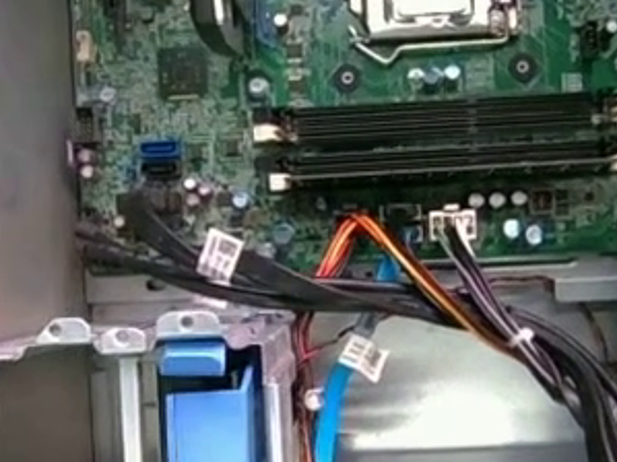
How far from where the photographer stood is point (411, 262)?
30.3cm

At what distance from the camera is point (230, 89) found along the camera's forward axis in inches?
14.19

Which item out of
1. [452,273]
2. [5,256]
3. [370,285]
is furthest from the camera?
[452,273]

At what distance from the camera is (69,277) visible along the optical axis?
0.344 metres

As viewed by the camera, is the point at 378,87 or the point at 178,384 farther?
the point at 378,87

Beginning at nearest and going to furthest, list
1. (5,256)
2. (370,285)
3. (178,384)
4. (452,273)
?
1. (178,384)
2. (5,256)
3. (370,285)
4. (452,273)

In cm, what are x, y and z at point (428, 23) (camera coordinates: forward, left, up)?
(35.1, -5.1, 8.7)

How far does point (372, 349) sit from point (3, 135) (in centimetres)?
15.5

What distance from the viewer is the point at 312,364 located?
0.316 meters

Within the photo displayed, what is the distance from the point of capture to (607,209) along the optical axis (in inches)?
13.69

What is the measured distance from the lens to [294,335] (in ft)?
0.980

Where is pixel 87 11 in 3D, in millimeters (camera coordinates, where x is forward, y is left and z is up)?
(366, 97, 96)

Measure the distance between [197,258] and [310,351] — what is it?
5.5 centimetres

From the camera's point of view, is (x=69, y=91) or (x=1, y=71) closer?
(x=1, y=71)

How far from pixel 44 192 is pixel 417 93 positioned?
0.160 metres

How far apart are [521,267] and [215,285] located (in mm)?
140

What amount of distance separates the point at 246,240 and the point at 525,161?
0.121 meters

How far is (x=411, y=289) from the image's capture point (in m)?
0.309

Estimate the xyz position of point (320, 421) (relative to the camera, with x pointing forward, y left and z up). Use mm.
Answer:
(304, -5, -72)

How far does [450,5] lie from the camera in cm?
35.0

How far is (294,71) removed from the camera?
0.359m

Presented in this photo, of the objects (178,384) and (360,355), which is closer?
(178,384)

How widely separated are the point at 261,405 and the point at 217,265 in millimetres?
72
